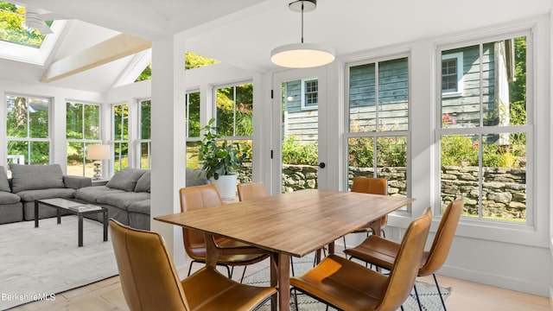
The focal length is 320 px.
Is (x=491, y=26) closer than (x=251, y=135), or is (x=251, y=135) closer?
(x=491, y=26)

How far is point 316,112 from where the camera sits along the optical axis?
3996 mm

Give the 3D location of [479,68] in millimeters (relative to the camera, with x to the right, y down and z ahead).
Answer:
(1925, -821, 3016)

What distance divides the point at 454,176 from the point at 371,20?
5.62ft

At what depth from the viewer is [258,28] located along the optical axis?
3045mm

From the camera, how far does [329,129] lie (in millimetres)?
3852

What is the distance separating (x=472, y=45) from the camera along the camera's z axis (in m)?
3.04

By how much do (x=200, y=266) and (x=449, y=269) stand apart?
95.3 inches

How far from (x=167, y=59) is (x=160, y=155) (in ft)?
3.13

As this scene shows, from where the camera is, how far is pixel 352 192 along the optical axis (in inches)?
121

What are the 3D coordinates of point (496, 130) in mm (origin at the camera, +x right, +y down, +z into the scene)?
(1999, -224, 2898)

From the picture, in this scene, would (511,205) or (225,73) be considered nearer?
(511,205)

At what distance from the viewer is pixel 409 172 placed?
339 cm

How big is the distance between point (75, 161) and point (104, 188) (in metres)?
1.75

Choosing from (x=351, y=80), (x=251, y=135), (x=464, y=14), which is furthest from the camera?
(x=251, y=135)

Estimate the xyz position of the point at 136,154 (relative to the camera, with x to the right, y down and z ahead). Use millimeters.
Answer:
(-2897, -27, 6578)

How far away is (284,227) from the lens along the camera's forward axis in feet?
5.23

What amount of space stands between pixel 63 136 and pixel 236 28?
17.1ft

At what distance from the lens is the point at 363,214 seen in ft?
6.28

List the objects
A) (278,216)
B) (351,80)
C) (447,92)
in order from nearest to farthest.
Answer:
(278,216) < (447,92) < (351,80)

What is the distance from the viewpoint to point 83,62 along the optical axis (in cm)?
509

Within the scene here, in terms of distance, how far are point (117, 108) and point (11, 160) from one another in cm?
214
